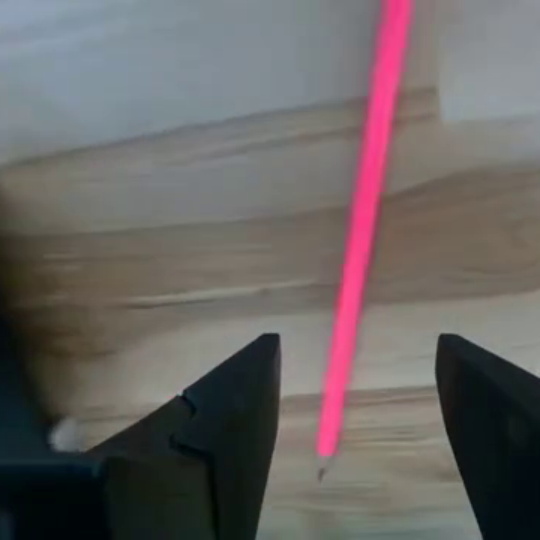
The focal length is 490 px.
Tell me whether the jaws would still fall short of the long pink pencil near [384, 75] once pushed 9.3 cm along their axis.
1: No
2: Yes
1: No
The long pink pencil near [384, 75] — how much sideways and how much up or down to line up?
1: 0.8 cm to the right, 6.2 cm down
2: 0.8 cm to the right, 6.2 cm up
2: 0.8 cm to the right, 6.2 cm up
